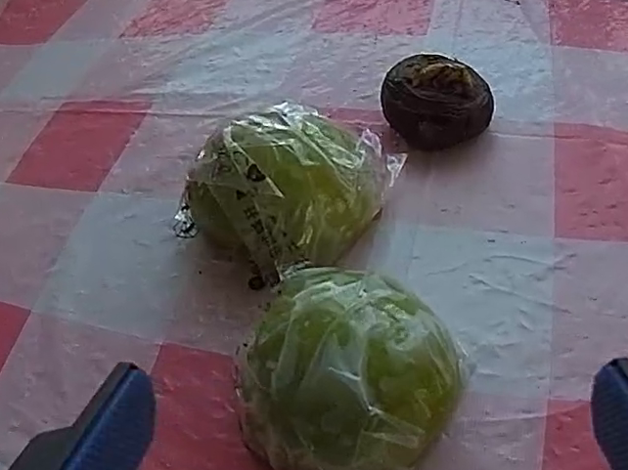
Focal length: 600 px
Judging by the image, how wide do you think the dark brown round fruit at (434, 97) is (millimetres)? No need to be exact. Reply in plain English.
It's about 41 millimeters across.
what is distance of the green fruit at (347, 370) to the camera
Measure in millimetres. No need to be exact. Reply in plain English.
Close to 129 millimeters.
